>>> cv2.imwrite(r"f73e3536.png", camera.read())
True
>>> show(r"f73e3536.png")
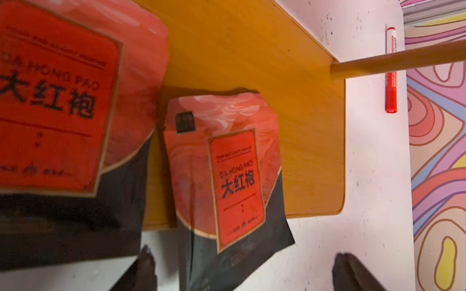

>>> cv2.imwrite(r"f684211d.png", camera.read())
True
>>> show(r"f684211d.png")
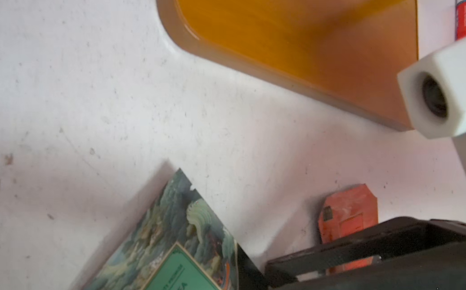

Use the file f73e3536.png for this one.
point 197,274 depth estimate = 13.2 cm
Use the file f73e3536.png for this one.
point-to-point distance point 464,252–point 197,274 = 63.5 cm
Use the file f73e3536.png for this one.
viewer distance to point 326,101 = 24.5 cm
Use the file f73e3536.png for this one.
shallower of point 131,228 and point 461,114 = point 131,228
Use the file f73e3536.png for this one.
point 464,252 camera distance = 55.1 cm
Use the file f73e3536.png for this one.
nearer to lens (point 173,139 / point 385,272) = point 173,139
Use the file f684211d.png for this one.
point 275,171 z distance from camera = 17.3 cm
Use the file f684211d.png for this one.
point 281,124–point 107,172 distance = 10.7 cm
